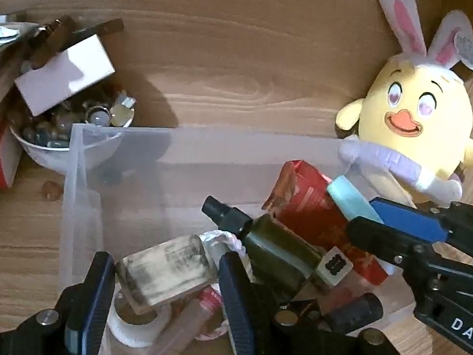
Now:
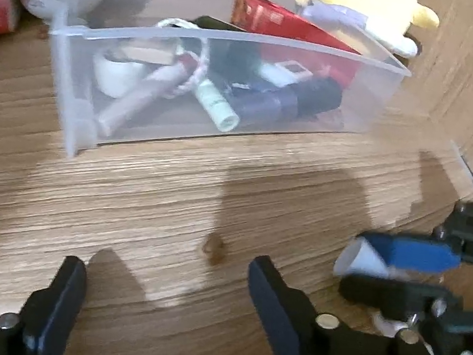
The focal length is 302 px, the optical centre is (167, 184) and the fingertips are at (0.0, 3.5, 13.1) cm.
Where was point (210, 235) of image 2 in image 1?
out of view
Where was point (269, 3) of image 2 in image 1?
[320, 176]
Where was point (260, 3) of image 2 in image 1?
[311, 181]
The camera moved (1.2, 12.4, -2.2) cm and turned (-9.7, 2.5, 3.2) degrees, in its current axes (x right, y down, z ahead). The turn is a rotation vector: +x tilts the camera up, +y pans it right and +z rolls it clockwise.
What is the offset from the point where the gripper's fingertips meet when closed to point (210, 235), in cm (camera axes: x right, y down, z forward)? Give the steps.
In image 1: out of view, so can't triangulate
Depth ≈ 15.0 cm
Right of the camera = (x − centre x) × depth / focal length = (210 − 167) × 15.0 / 302 = 2.1 cm
Down from the camera = (y − centre y) × depth / focal length = (235 − 184) × 15.0 / 302 = 2.5 cm
Offset = (right, down, depth) − fingertips = (2.1, 2.5, 15.0) − (0.0, 3.5, 13.1) = (2.1, -1.0, 1.9) cm
If I closed now, would that point be between the fingertips? no
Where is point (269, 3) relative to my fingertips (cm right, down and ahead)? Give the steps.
In image 1: (320, 176)
Lens distortion: too large to triangulate
Depth ≈ 24.1 cm
Right of the camera ≈ 9.8 cm
Down from the camera ≈ -17.4 cm
Offset = (right, down, depth) − fingertips = (9.8, -17.4, 24.1) − (0.0, 3.5, 13.1) = (9.8, -20.9, 11.0) cm
If I closed now, would that point be between the fingertips? no
